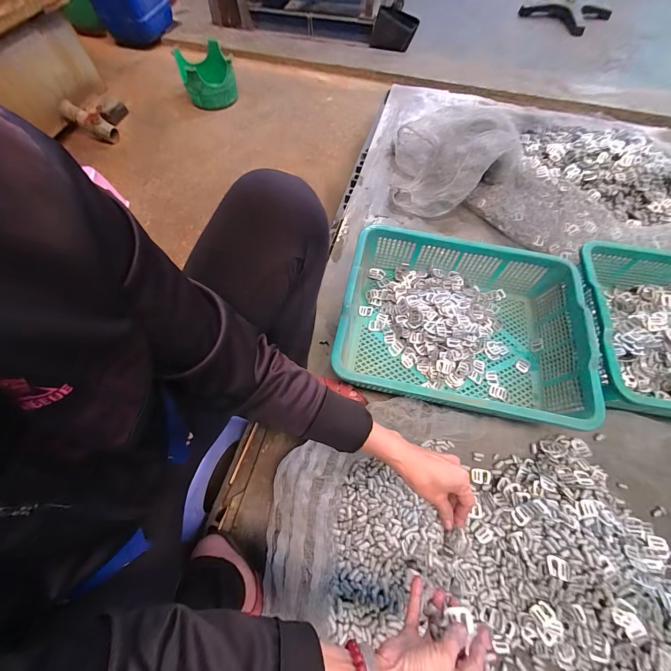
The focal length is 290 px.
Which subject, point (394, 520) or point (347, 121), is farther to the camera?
point (347, 121)

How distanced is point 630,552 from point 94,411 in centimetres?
74.6

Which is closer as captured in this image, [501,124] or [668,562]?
[668,562]

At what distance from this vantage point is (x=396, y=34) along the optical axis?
151.0cm

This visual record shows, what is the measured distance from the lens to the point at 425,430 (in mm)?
547

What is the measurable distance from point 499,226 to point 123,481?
39.07 inches

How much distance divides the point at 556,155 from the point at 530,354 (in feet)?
2.073

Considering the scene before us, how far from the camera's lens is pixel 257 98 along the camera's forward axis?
137.3cm

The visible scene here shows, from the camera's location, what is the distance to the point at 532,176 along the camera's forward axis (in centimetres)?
84.4

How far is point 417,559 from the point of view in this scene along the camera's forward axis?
45.1cm

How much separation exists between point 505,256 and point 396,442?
21.30 inches

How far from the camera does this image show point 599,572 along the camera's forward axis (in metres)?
0.440

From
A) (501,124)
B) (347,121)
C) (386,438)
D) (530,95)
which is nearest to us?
(386,438)

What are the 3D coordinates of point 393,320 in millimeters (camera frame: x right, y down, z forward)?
(134, -34, 678)

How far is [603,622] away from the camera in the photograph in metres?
0.438

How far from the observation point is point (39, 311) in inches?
5.58

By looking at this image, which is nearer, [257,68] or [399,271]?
[399,271]

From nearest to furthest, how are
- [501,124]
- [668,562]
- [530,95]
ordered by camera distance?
1. [668,562]
2. [501,124]
3. [530,95]

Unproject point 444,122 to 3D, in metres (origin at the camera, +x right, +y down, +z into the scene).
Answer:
(0.335, -0.656, 0.908)

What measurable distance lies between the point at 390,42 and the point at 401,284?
1.707m

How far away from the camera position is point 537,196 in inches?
32.98

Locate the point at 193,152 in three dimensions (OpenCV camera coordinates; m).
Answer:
(-0.615, -0.789, 1.270)

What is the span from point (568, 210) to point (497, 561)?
34.44 inches
